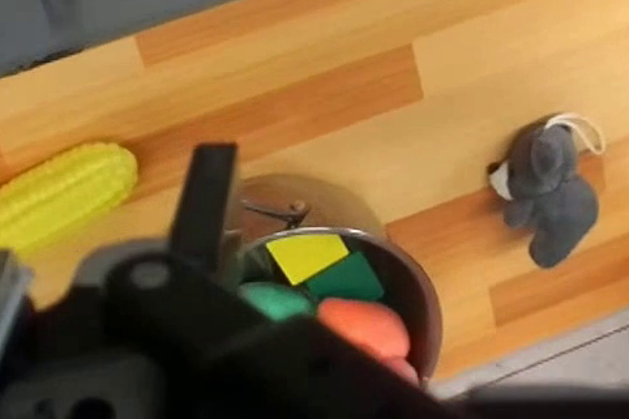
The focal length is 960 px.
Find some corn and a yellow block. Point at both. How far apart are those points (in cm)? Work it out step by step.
Corn: pixel (56, 196), depth ≈ 39.6 cm
Yellow block: pixel (306, 252), depth ≈ 44.3 cm
Offset in the image plane ≈ 10.6 cm
Depth offset = 44.3 - 39.6 = 4.7 cm
Distance = √(offset in the image plane² + depth offset²) = √(10.6² + 4.7²) = 11.6 cm
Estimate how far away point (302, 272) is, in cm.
44.5
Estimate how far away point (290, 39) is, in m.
0.431
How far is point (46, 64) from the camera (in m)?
0.404
